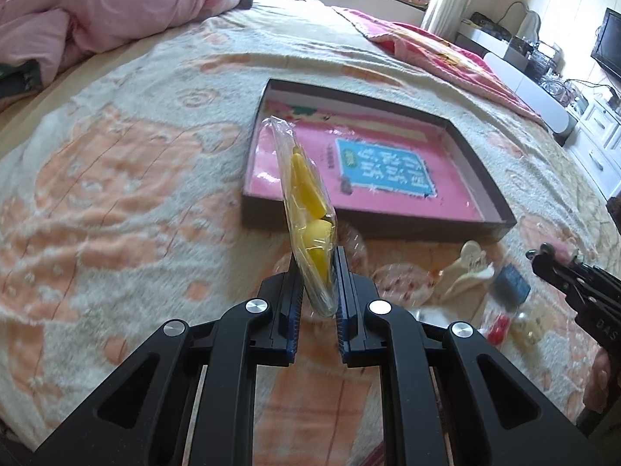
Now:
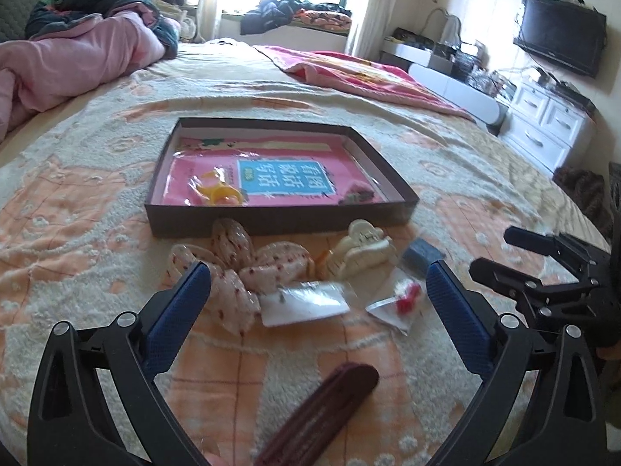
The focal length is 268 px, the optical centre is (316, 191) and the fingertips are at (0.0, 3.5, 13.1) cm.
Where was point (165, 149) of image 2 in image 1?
[256, 114]
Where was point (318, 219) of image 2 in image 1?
[425, 228]
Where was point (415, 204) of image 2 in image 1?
[512, 226]
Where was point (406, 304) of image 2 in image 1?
[496, 337]
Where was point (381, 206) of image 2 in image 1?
[486, 225]
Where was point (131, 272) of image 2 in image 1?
[215, 273]
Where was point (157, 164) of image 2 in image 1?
[250, 132]
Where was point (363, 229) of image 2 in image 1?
[473, 251]
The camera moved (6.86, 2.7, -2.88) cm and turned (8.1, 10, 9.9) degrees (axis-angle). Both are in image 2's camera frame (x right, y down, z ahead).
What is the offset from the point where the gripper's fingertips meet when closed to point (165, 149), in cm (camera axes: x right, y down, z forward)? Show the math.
Same point in image 1: (256, 114)
Lens distortion: too large to triangulate
Estimated depth ≈ 29.4 cm
Right of the camera ≈ -18.9 cm
Down from the camera ≈ -5.3 cm
Offset = (right, down, depth) − fingertips = (-18.9, -5.3, 29.4) − (0.0, 3.5, 13.1) = (-18.9, -8.8, 16.3) cm
Between the fingers? no
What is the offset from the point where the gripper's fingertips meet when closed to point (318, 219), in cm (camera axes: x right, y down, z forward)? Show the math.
Same point in image 1: (425, 228)
Lens distortion: too large to triangulate
Estimated depth ≈ 26.9 cm
Right of the camera = (x − centre x) × depth / focal length = (318 − 316) × 26.9 / 268 = 0.2 cm
Down from the camera = (y − centre y) × depth / focal length = (219 − 191) × 26.9 / 268 = 2.8 cm
Offset = (right, down, depth) − fingertips = (0.2, 2.8, 26.9) − (0.0, 3.5, 13.1) = (0.2, -0.7, 13.8) cm
Between the fingers? no
